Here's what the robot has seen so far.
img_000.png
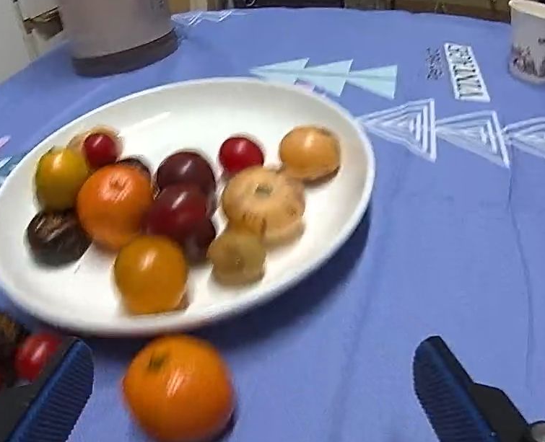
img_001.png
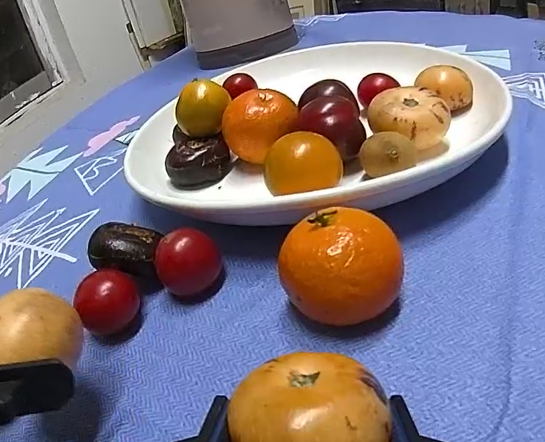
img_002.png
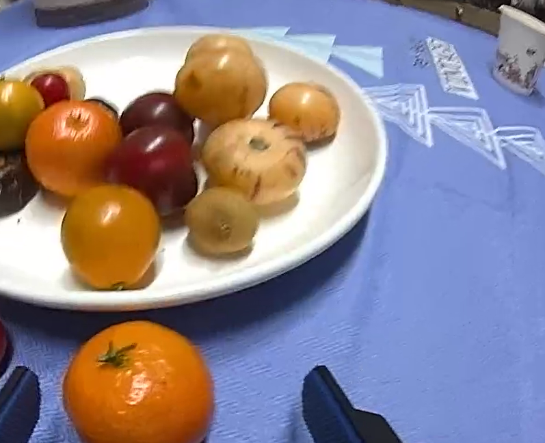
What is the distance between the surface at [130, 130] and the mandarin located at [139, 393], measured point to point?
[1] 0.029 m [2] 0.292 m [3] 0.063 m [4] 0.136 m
[4] 0.136 m
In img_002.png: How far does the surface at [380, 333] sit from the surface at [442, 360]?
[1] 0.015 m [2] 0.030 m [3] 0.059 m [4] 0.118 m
[2] 0.030 m
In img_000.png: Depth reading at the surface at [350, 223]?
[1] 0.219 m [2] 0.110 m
[1] 0.219 m
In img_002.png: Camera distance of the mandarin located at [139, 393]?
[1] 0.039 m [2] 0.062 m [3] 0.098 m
[3] 0.098 m
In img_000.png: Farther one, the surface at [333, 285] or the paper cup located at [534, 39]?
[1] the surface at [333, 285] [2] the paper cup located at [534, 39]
[2] the paper cup located at [534, 39]
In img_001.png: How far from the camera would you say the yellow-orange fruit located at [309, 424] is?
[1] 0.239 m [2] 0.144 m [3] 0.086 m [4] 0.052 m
[3] 0.086 m
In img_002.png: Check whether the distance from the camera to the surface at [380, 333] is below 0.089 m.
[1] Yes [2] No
[2] No
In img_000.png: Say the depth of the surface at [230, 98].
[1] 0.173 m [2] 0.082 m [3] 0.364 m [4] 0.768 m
[3] 0.364 m
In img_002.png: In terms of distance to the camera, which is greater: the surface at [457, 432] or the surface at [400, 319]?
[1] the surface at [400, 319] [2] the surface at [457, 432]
[1] the surface at [400, 319]
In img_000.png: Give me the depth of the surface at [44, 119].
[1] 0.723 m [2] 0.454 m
[2] 0.454 m
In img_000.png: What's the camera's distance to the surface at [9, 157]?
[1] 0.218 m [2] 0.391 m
[2] 0.391 m
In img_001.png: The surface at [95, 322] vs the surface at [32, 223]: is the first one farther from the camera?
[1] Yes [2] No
[2] No
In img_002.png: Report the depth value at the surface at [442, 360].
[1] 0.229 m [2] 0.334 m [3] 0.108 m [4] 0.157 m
[4] 0.157 m
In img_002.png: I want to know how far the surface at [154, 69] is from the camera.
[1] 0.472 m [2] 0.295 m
[2] 0.295 m
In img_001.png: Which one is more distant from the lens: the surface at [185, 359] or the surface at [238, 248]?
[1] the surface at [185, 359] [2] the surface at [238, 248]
[2] the surface at [238, 248]
